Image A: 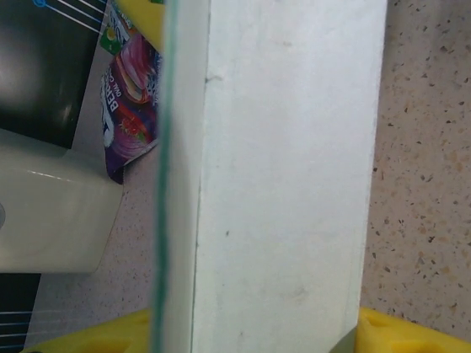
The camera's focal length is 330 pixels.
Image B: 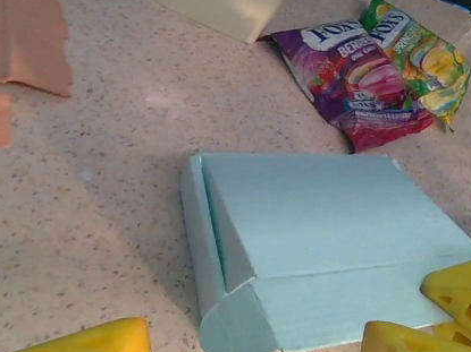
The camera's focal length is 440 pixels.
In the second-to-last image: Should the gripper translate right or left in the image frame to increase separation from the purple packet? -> right
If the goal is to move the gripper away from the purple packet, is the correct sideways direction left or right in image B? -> left
